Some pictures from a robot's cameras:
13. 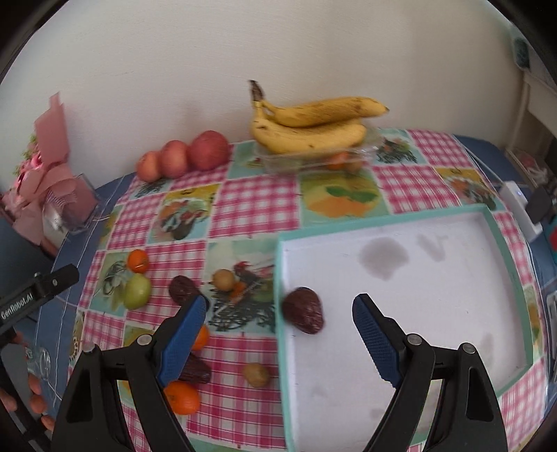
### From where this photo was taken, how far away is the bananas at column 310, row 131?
0.278 m

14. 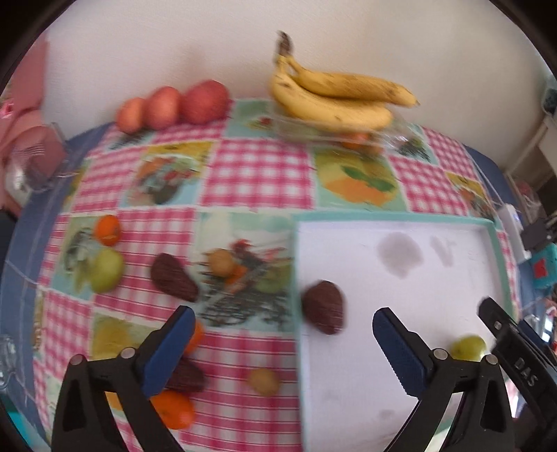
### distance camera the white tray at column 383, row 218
0.190 m

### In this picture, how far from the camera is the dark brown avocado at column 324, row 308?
0.153 m

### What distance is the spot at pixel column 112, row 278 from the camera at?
0.160 m

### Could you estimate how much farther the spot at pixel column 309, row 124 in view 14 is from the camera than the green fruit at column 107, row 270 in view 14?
0.055 m

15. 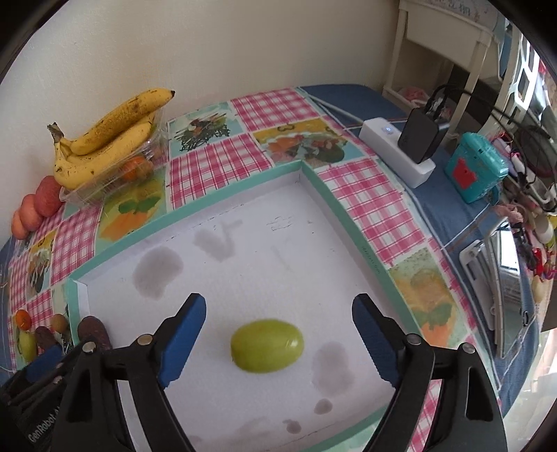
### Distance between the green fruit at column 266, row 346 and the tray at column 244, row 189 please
0.136 m

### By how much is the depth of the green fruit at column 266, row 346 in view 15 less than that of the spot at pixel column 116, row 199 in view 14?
0.091 m

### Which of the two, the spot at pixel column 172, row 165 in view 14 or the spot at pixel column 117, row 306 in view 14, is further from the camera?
The spot at pixel column 172, row 165 in view 14

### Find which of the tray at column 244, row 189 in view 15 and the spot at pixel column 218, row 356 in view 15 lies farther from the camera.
The tray at column 244, row 189 in view 15

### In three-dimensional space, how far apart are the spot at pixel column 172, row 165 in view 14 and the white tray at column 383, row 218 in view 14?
0.257 m

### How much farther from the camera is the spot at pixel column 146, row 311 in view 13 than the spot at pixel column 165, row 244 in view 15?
0.042 m

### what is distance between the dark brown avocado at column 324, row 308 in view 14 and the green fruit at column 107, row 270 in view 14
0.202 m

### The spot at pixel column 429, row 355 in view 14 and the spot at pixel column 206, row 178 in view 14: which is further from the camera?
The spot at pixel column 206, row 178 in view 14

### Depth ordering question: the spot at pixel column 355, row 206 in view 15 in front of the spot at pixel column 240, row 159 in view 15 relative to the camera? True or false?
True

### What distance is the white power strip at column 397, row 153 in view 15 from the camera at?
0.226 m

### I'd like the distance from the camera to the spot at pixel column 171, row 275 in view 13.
0.259 m

